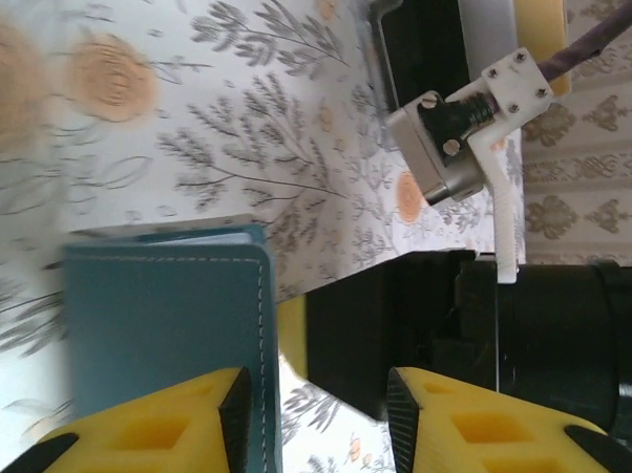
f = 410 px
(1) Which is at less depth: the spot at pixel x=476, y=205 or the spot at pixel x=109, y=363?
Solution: The spot at pixel x=109, y=363
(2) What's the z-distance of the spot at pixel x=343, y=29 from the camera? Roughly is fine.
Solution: 244 mm
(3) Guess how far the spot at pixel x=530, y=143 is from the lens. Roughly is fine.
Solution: 615 mm
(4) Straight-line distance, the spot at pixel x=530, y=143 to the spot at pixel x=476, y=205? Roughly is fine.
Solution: 268 mm
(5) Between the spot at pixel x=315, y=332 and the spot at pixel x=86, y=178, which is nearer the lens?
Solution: The spot at pixel x=86, y=178
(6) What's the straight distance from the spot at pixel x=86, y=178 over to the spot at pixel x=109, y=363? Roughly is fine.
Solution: 60 mm
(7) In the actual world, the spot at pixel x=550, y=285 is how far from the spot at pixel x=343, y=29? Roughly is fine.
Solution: 187 mm
